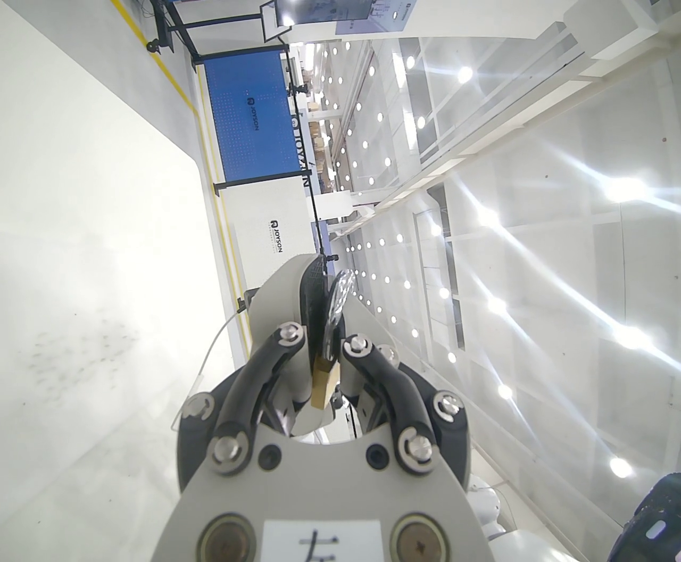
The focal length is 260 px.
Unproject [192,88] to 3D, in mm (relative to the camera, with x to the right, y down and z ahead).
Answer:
(-1498, -2089, 2621)

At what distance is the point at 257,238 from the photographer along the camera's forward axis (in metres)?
3.18

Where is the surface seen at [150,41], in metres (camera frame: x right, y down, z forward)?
(-1.329, -1.767, 1.701)

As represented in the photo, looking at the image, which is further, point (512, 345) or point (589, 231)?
point (512, 345)

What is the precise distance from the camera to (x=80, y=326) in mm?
237

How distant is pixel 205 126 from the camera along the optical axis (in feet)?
9.49

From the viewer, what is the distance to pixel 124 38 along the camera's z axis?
1411 millimetres

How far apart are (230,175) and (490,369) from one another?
7.26 meters

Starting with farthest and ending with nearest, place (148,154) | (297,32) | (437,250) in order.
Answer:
(437,250)
(297,32)
(148,154)

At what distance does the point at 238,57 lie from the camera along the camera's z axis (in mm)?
2841

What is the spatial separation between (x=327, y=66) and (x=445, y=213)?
21.004 ft

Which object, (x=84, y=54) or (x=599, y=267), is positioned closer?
(x=84, y=54)

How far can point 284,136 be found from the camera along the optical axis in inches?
119.18

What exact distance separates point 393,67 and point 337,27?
16.528 ft

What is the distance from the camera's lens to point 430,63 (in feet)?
18.68

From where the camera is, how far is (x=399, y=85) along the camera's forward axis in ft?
21.40

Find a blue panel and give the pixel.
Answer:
(251, 127)

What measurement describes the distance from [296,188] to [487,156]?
4.92m
